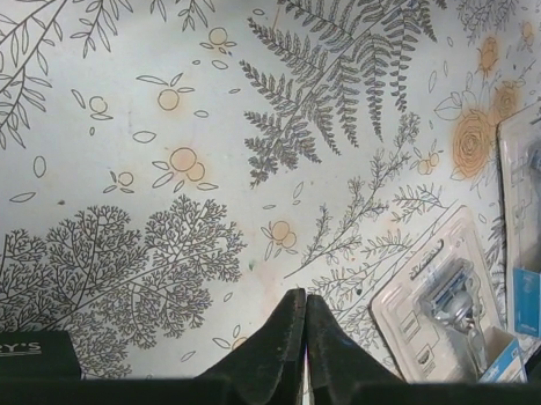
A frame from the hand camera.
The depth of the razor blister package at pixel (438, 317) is 29.6 cm.
